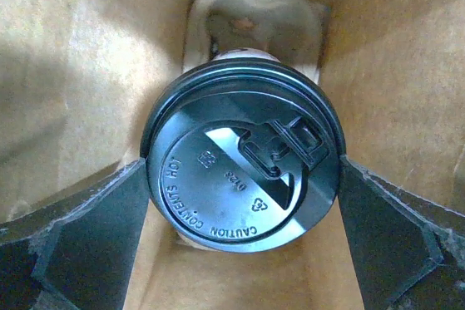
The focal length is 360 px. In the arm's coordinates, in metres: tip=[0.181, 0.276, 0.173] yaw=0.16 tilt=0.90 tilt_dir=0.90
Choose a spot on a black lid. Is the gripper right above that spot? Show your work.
Black lid: at (244, 146)
Spot straight below the gripper: (242, 167)
Error right in the picture ≈ -0.006 m
Error up in the picture ≈ 0.013 m
Picture right, in the arm's axes = (cos(yaw), sin(yaw)) = (cos(0.16), sin(0.16)) = (0.987, 0.159)
Picture up, in the arm's axes = (-sin(yaw), cos(yaw)) = (-0.159, 0.987)
Move = error right * picture right + error up * picture up = -0.006 * (0.987, 0.159) + 0.013 * (-0.159, 0.987) = (-0.008, 0.012) m
New position = tip + move = (0.181, 0.276) + (-0.008, 0.012) = (0.173, 0.288) m
Distance to move = sqrt((-0.008)^2 + 0.012^2) = 0.014 m
Lined up (within 0.02 m)? 0.014 < 0.02, so yes
